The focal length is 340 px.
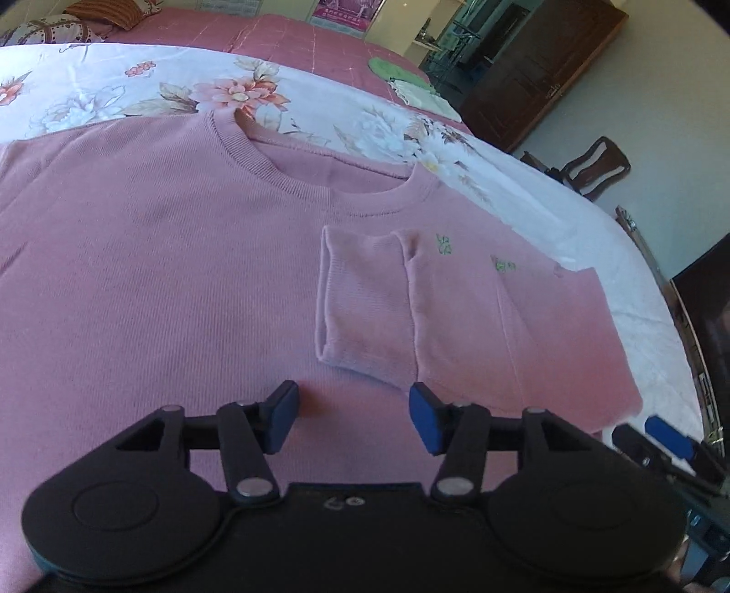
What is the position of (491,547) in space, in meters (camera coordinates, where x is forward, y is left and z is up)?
(0.043, -0.023, -0.040)

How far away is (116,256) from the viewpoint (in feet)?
0.416

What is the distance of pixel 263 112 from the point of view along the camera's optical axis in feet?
0.809

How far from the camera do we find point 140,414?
10.4 centimetres

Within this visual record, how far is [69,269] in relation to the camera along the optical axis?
0.112 metres

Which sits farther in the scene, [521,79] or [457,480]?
[521,79]

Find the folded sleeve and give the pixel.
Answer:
(365,297)

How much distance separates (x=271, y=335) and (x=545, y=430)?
110 mm

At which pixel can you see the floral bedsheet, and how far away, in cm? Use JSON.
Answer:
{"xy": [137, 87], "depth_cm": 20.5}

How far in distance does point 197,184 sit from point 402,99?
1.106 meters

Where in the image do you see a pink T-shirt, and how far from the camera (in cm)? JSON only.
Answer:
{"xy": [182, 274], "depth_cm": 13.4}

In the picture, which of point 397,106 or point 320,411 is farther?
point 397,106

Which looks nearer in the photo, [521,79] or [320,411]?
[320,411]

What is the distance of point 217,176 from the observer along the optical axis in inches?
6.83

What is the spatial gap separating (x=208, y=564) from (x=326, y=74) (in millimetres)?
1192

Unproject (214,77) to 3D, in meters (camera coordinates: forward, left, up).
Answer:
(0.250, 0.136, 0.221)

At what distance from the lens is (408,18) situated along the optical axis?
165.0 cm

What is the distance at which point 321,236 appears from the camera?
17.8 cm

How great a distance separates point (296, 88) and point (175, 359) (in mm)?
297

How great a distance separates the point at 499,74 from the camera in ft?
7.920
